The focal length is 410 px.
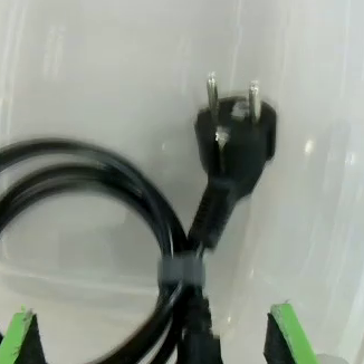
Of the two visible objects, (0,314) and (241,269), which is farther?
(241,269)

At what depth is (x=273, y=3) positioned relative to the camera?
0.21m

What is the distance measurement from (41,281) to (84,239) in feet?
0.11

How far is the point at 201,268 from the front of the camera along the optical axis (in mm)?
159

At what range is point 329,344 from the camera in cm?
24.2

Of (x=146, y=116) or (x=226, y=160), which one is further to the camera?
(x=146, y=116)

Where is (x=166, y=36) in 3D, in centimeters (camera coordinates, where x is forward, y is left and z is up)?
(20.5, 0.7, 7.7)

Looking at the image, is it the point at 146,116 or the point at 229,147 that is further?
the point at 146,116

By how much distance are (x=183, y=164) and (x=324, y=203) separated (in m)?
0.09

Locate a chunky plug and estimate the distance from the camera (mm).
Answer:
(236, 137), 167 mm

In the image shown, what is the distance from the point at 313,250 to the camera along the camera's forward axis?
23.3cm

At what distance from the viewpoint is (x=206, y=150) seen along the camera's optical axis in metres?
0.17

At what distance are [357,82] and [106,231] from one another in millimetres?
169

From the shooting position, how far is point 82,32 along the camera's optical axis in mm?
200

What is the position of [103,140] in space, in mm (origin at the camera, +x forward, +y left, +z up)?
(207, 41, 22)

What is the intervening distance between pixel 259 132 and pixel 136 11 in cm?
9.5

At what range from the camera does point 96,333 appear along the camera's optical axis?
0.21 metres

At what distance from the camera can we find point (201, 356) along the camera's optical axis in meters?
0.14
